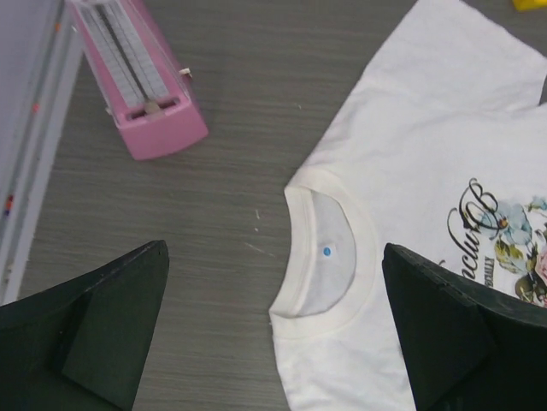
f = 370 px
What's the z-distance of the surface at column 207, row 38 from the camera? Give it in mm.
=> 481mm.
what depth is the surface at column 25, row 345 at
Give it in mm.
=> 67mm.
Judging from the image, how far is the surface at column 207, row 38 from the surface at column 117, row 20? Give it in mm.
=> 215mm.
What distance is the surface at column 144, row 197 from the camera at? Give it in mm.
=> 422mm.
Can you measure the surface at column 144, row 197 to the surface at column 426, row 267? Give it in mm.
=> 366mm.
How far away does the surface at column 322, row 143 sit from the point where this was shot? Give it in mm.
=> 441mm.
